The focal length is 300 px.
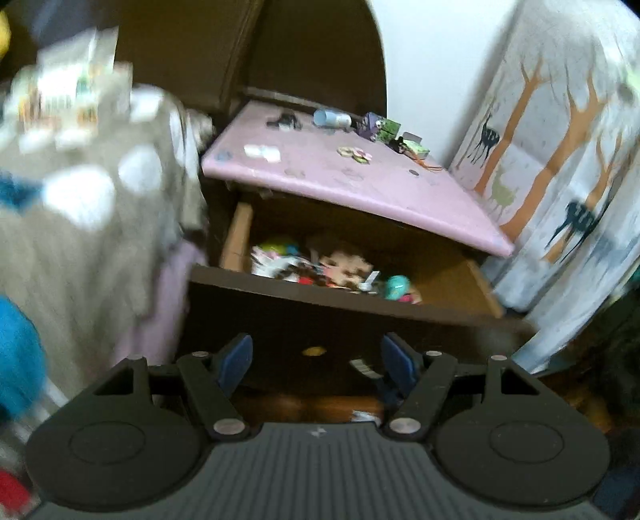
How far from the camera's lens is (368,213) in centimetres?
35.8

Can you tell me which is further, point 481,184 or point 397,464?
point 481,184

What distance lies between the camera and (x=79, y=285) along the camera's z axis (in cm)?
17.6

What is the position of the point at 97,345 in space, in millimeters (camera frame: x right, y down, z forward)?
(-186, 66, 195)

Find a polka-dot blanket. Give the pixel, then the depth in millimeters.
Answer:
[92,200], 198 millimeters

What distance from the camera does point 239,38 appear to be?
37.4 centimetres

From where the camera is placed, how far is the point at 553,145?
344 mm

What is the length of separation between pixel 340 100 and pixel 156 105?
15.70 inches

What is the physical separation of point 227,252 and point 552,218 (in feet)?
1.556

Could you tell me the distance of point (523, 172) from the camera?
40.8cm

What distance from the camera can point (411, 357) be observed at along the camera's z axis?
0.103m

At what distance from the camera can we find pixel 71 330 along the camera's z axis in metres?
0.160

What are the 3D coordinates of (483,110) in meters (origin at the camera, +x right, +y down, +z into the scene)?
(0.376, -0.354, 0.538)

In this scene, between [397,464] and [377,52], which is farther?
[377,52]

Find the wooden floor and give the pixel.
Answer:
(304, 408)

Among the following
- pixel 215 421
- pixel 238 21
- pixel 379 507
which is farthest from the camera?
pixel 238 21

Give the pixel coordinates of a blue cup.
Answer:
(332, 118)

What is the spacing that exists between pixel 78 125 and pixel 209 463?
354 mm

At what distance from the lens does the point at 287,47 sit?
49.7 cm

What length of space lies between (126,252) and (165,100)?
255 mm
